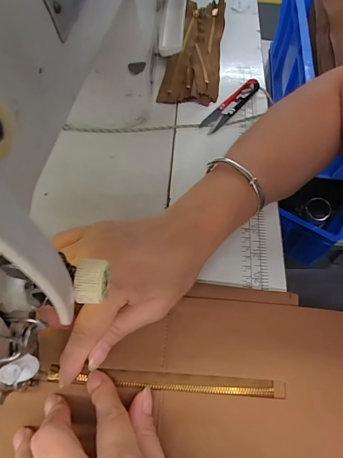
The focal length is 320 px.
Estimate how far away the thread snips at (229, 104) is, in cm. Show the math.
Edge pixels: (200, 128), (255, 79)
Real size ≈ 8.9 cm
Size in the image = √((255 - 200)² + (128 - 79)²) = 74 px
Depth = focal length · real size / size in the image = 320 · 8.9 / 74 = 38.5 cm
